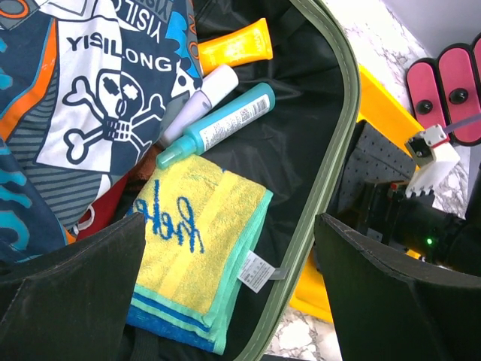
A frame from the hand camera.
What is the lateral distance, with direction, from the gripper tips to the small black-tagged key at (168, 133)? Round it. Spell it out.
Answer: Small black-tagged key not found.
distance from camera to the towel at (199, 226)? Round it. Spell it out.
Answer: Thirty centimetres.
